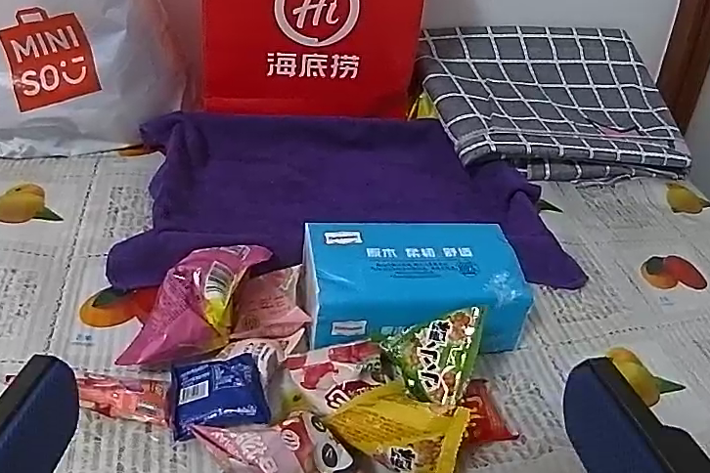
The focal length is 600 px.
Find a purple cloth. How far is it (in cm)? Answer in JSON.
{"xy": [236, 177], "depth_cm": 58.6}
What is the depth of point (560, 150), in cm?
60.6
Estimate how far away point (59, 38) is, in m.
0.52
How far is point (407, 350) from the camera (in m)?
0.37
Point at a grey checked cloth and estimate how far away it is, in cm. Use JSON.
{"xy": [552, 102], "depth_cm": 68.8}
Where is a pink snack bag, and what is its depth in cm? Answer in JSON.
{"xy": [187, 322], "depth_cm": 37.1}
